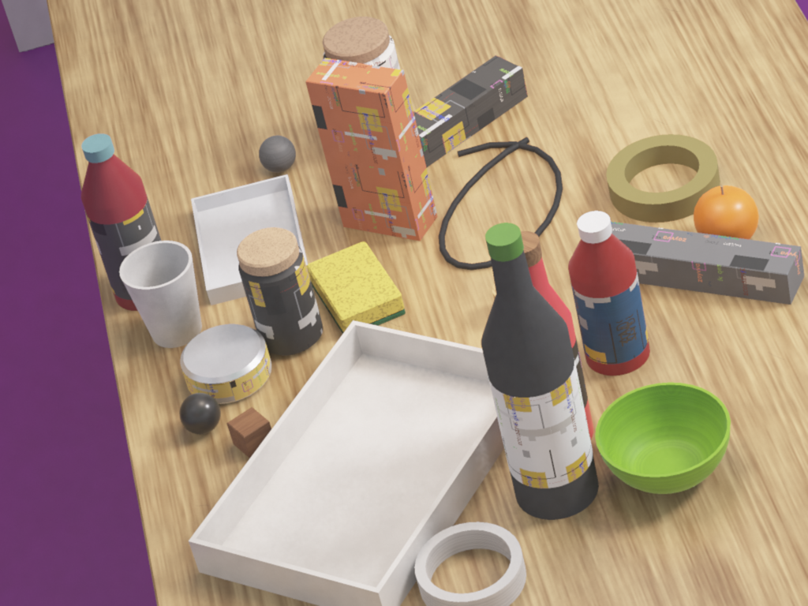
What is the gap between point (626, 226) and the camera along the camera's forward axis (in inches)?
102.00

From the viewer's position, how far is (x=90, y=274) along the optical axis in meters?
4.037

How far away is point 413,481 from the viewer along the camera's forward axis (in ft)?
7.966

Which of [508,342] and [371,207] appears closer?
[508,342]

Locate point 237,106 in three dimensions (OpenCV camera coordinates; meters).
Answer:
(-0.184, -0.218, 2.939)

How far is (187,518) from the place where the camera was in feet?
8.043

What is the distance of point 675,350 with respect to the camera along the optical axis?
2500 mm

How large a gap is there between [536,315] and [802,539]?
12.09 inches

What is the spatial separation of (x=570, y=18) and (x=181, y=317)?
0.619 m

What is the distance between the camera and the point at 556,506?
2.350 meters

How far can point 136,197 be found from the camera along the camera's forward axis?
103.18 inches

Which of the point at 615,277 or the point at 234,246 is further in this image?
the point at 234,246

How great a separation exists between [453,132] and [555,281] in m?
0.261

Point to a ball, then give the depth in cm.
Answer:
(200, 413), 250.9 cm

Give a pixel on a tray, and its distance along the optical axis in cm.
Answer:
(358,473), 245.0 cm

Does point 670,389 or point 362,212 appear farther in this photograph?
point 362,212

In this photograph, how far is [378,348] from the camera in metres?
2.560

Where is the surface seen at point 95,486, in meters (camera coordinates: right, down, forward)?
(-0.428, 0.254, 3.671)

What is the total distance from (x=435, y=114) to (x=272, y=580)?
2.116 feet
